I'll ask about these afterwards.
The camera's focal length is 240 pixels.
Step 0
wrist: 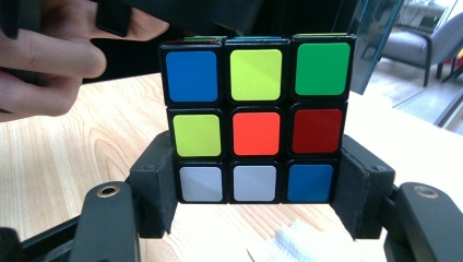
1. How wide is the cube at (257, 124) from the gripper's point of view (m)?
Around 0.058 m, I'd say.
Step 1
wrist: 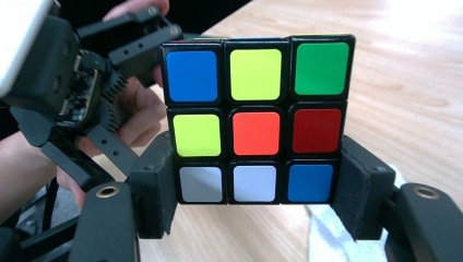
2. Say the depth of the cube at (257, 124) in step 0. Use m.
Close to 0.079 m.
